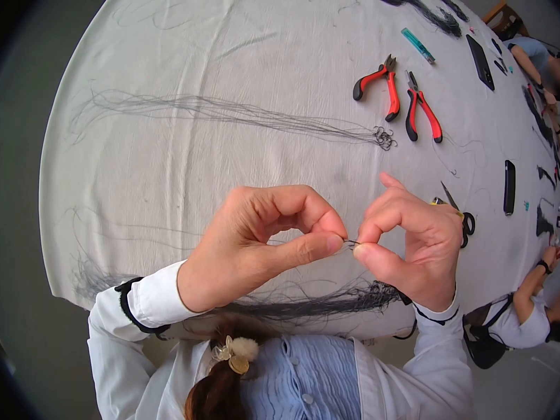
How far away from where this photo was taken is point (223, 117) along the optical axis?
0.753ft

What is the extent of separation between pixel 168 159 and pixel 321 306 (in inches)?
10.50

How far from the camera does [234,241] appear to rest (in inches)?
4.81

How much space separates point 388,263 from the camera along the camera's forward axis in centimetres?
11.5

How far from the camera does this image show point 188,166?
23.0 cm

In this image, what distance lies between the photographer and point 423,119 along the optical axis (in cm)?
25.8

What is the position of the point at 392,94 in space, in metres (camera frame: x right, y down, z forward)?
(0.153, -0.163, 0.238)

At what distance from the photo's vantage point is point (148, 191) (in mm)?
227

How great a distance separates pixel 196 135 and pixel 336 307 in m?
0.280

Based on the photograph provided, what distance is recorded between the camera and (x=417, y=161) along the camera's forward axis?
263mm

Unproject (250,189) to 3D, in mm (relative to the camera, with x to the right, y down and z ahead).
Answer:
(-18, -13, 130)

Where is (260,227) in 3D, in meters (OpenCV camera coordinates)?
(-0.012, 0.011, 0.131)

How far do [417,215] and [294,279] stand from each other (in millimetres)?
180

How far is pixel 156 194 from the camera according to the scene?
22.8cm

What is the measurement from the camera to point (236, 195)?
5.07 inches

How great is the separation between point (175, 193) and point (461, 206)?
0.444m
